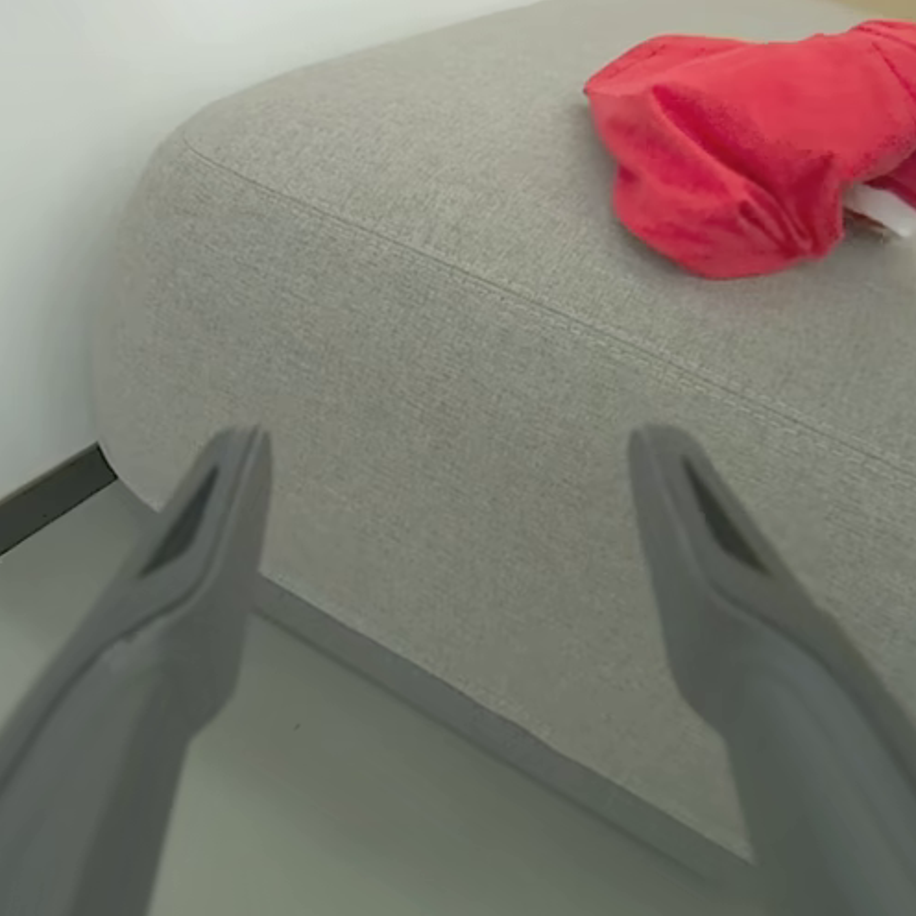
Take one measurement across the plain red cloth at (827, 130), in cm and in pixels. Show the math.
Physical size ≈ 9.0 cm
Opposite edges: (820, 34), (836, 242)
Apparent size = √((836 − 820)² + (242 − 34)²) = 209 px
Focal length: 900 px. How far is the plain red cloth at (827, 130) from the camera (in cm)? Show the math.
Depth = focal length × physical size ÷ apparent size = 900 × 9.0 ÷ 209 = 38.8 cm
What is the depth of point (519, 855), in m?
0.506
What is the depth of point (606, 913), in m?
0.490
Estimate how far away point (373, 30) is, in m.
0.699
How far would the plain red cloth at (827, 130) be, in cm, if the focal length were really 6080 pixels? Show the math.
Depth = focal length × physical size ÷ apparent size = 6080 × 9.0 ÷ 209 = 261.8 cm
